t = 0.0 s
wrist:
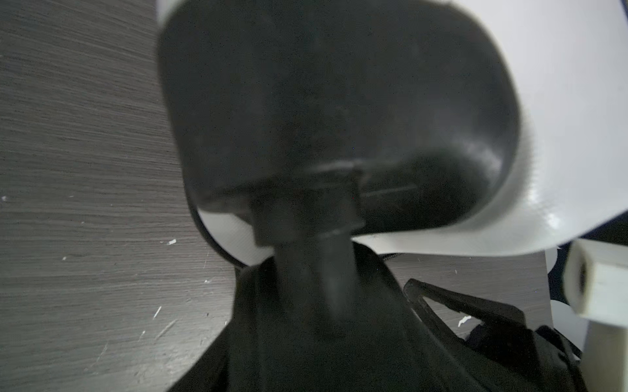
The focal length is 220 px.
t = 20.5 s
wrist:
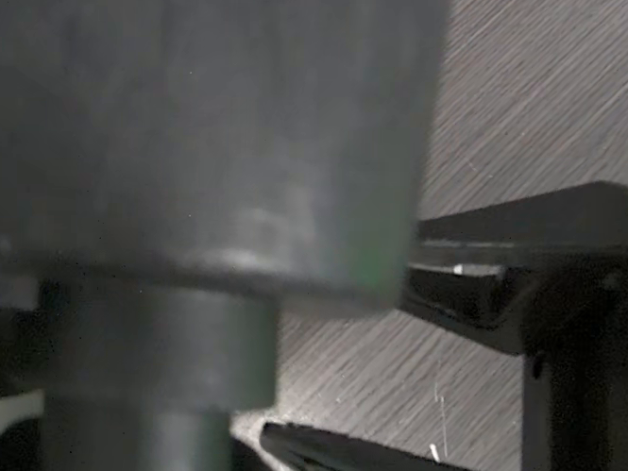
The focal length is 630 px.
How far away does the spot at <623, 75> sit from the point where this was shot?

0.393 metres

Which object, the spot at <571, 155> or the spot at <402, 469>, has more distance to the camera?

the spot at <571, 155>

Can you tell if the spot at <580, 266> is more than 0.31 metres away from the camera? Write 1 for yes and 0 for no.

0

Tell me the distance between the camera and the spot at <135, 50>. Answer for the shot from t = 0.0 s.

0.214 metres

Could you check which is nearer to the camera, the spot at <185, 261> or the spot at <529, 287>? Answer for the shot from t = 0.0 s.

the spot at <185, 261>

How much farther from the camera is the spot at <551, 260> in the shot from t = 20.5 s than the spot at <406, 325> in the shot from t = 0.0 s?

0.128 metres

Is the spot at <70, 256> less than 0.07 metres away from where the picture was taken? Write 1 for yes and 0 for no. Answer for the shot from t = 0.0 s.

0

